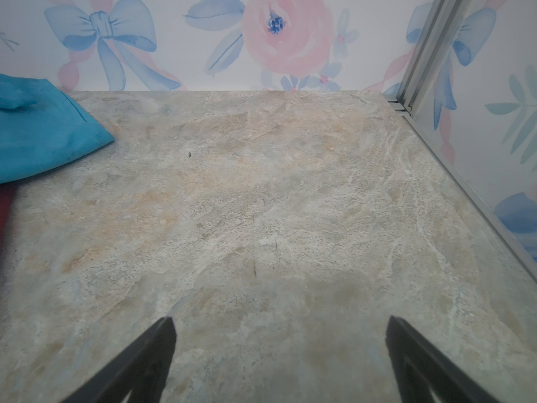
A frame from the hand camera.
For the tool to point directly at the teal-blue garment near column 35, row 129, does it move up or down in the camera picture? Answer: Up, as the camera sees it.
Report the distance the teal-blue garment lies ahead of the fingertips along the gripper's heading. Measure in inches. Answer: Looks like 8.5 inches.
Horizontal alignment with the teal-blue garment requires moving which way, left or right? Answer: It's left for the teal-blue garment.
